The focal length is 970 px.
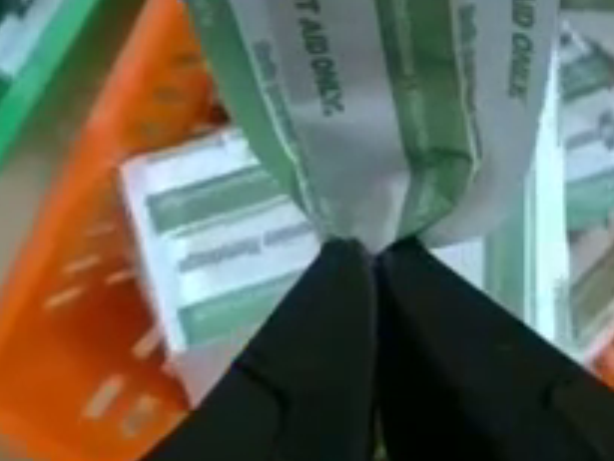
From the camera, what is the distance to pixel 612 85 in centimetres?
16.6

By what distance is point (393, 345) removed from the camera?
0.09 meters

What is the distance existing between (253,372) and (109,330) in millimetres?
121

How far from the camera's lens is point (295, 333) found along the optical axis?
8.2 centimetres

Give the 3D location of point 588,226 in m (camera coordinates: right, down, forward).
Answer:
(0.052, -0.001, 0.181)

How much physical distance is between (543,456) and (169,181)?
110mm

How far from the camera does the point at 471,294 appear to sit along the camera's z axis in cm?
9.2

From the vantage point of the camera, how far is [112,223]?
6.93 inches

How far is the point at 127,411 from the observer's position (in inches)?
7.08

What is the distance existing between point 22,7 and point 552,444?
0.14 m

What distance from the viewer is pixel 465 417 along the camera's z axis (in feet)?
0.23

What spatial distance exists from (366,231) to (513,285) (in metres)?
0.06

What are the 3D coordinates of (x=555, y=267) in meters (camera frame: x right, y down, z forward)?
(0.040, 0.006, 0.159)

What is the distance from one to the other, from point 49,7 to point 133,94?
0.03m

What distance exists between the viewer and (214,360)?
16.1cm

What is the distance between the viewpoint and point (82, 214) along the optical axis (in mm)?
162

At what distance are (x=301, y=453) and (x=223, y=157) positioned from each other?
106mm

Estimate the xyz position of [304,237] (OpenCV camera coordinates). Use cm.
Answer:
(-0.1, 0.1, 16.0)
